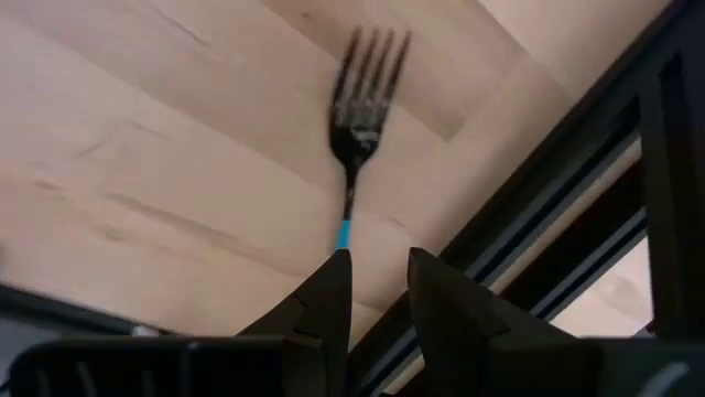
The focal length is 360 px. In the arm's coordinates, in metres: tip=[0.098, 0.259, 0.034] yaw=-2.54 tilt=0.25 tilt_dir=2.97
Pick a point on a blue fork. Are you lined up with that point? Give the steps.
Blue fork: at (355, 121)
Spot straight below the gripper: (356, 190)
Error right in the image: about 0.000 m
Error up in the image: about 0.029 m
Image right, in the arm's axes = (cos(yaw), sin(yaw)) = (cos(-2.54), sin(-2.54)) = (-0.824, -0.566)
Image up, in the arm's axes = (-sin(yaw), cos(yaw)) = (0.566, -0.824)
Move = error right * image right + error up * image up = 0.000 * (-0.824, -0.566) + 0.029 * (0.566, -0.824) = (0.016, -0.024) m
Goal = tip + move = (0.098, 0.259) + (0.016, -0.024) = (0.114, 0.235) m
Length of the move = sqrt(0.016^2 + (-0.024)^2) = 0.029 m
Lined up (within 0.02 m)? 0.029 >= 0.02, so no
